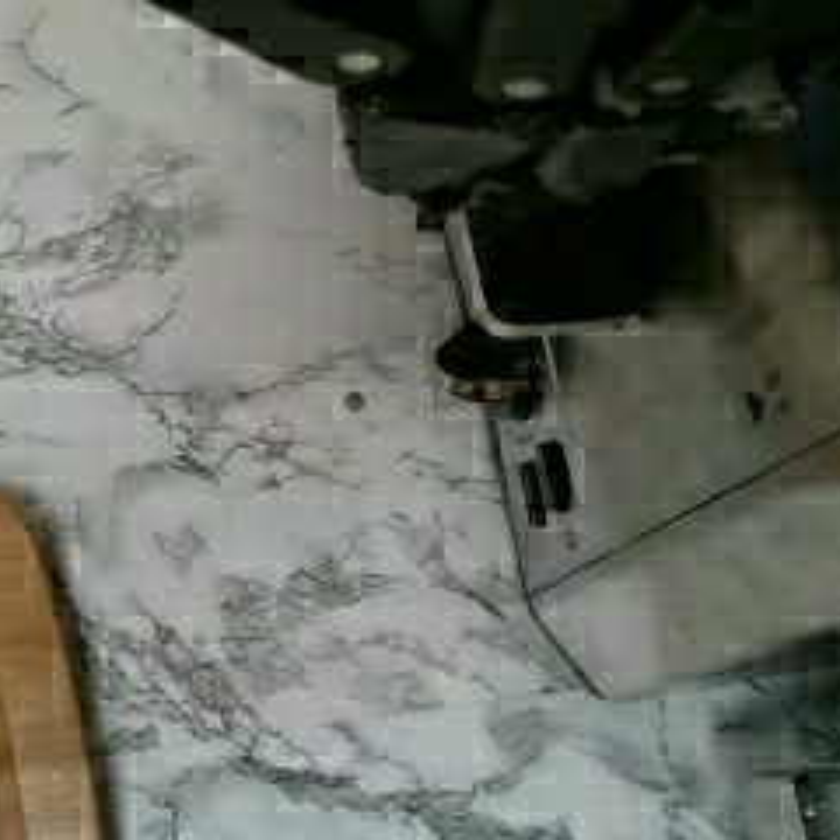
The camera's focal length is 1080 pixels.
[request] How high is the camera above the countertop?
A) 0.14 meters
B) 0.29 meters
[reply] B
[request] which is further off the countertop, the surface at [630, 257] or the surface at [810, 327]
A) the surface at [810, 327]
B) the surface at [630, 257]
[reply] A
